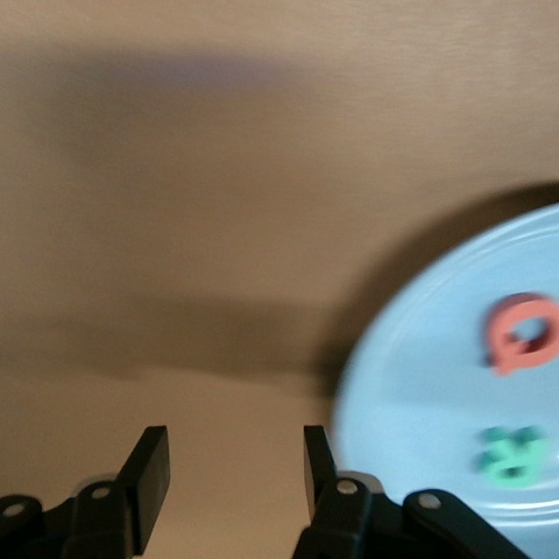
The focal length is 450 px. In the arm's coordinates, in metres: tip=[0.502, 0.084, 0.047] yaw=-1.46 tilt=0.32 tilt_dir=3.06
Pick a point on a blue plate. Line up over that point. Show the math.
Blue plate: pixel (412, 384)
Where the gripper would land: (247, 364)
Gap right in the picture: about 0.075 m
Gap up in the picture: about -0.005 m
Picture right, in the arm's axes = (cos(yaw), sin(yaw)) = (cos(-1.46), sin(-1.46)) = (0.111, -0.994)
Picture up, in the arm's axes = (-sin(yaw), cos(yaw)) = (0.994, 0.111)
Move = gap right * picture right + gap up * picture up = 0.075 * (0.111, -0.994) + (-0.005) * (0.994, 0.111) = (0.003, -0.075) m
New position = tip + move = (0.502, 0.084) + (0.003, -0.075) = (0.505, 0.009) m
Distance to move = sqrt(0.003^2 + (-0.075)^2) = 0.075 m
Lined up before the move (within 0.02 m)? 0.075 >= 0.02, so no
